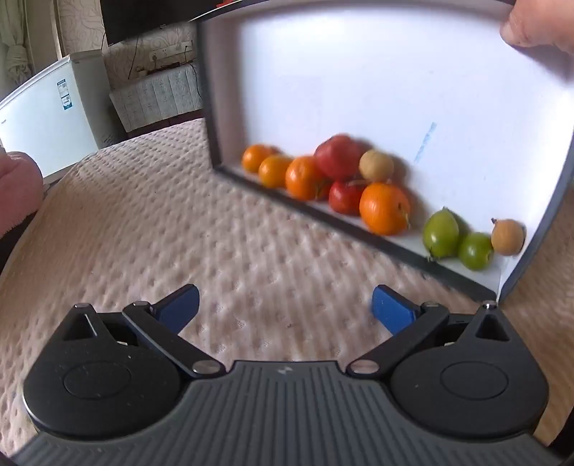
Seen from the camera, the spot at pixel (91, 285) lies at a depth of 18.0 cm.
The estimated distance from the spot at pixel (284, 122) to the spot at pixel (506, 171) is 20.2 cm.
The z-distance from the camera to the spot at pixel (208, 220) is 23.2 cm.
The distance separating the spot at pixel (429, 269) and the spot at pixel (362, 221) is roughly 6.7 cm.
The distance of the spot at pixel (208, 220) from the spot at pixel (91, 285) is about 12.3 cm.
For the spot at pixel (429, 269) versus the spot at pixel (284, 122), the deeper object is the spot at pixel (284, 122).
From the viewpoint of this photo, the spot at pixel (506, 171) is 12.7 cm away.
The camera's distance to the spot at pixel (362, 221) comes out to 20.6 cm.
